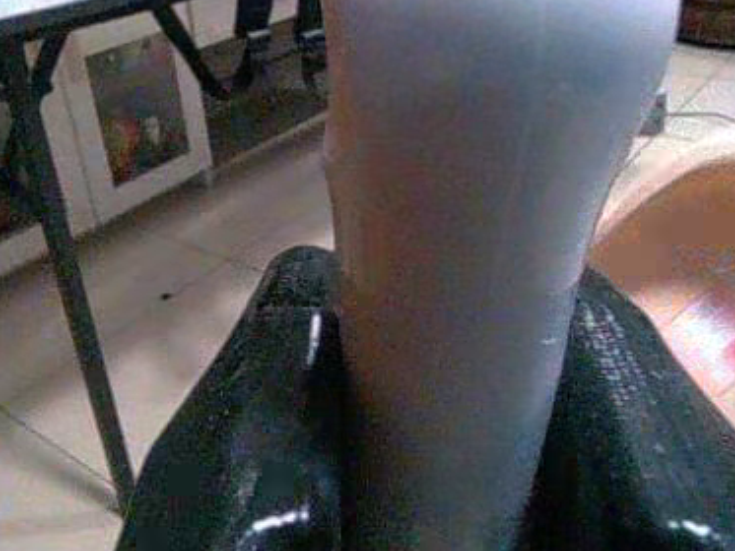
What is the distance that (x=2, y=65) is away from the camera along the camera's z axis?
2.473ft

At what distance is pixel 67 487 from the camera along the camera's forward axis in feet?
3.424

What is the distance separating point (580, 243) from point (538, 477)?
2.4 cm

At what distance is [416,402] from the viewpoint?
6.3cm

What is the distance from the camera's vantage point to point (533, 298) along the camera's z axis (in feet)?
0.189

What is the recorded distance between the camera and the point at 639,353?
0.068 metres

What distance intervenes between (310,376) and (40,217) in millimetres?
837

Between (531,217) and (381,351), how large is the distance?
0.016 meters

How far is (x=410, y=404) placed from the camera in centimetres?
6.3

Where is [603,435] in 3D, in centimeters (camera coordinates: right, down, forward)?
(1.8, 1.2, 6.2)

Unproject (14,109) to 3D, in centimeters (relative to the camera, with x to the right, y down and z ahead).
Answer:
(-34.9, -16.4, 77.4)

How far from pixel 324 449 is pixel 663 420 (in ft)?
0.084

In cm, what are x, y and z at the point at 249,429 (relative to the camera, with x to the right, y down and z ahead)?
(-0.9, 1.1, 6.0)

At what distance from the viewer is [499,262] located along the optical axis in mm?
55

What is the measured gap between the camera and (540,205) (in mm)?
54

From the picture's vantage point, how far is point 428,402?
62mm
